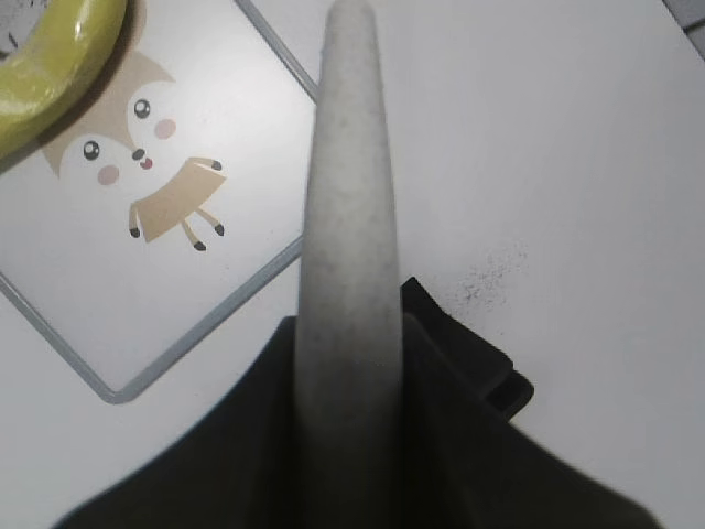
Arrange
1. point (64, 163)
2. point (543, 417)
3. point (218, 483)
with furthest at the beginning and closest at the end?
point (543, 417) → point (64, 163) → point (218, 483)

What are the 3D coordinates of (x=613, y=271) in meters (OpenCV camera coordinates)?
(0.167, 0.018, 0.353)

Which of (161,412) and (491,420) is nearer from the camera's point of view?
(491,420)

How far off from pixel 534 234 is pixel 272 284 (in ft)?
0.559

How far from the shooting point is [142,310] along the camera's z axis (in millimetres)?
329

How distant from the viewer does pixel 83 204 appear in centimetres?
32.2

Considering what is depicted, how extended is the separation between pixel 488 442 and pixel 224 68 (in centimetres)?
29.8

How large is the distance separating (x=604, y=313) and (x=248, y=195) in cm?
24.0

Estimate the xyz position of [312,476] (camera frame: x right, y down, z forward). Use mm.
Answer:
(-7, 39, 92)

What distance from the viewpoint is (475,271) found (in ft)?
1.138

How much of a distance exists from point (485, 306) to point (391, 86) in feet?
0.497

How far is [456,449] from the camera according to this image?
7.0cm

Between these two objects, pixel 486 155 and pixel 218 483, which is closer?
pixel 218 483

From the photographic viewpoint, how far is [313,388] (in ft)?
0.304

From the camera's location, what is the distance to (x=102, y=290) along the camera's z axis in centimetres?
32.7

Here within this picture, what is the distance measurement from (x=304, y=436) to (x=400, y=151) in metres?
0.264

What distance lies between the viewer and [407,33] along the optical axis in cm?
33.0

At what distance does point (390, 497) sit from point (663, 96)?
0.346m

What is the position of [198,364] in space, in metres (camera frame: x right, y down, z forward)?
(-0.098, 0.075, 0.340)

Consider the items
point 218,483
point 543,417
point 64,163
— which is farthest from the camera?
point 543,417

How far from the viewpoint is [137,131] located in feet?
1.053

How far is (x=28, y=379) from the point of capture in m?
0.332

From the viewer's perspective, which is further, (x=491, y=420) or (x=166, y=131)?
(x=166, y=131)
